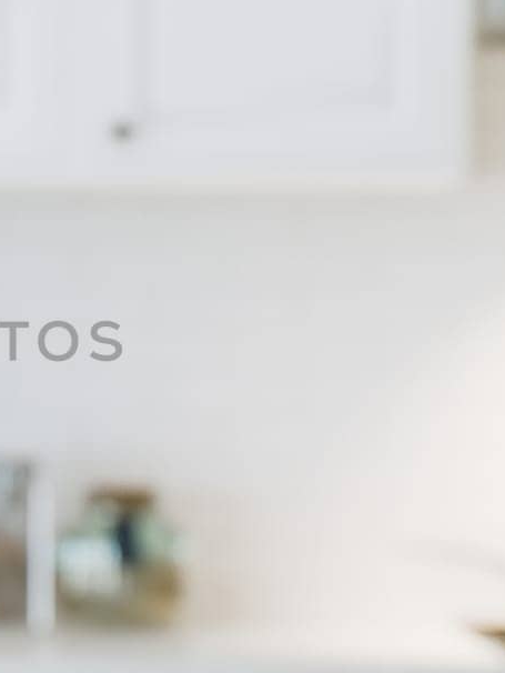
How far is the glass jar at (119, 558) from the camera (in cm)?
491.5
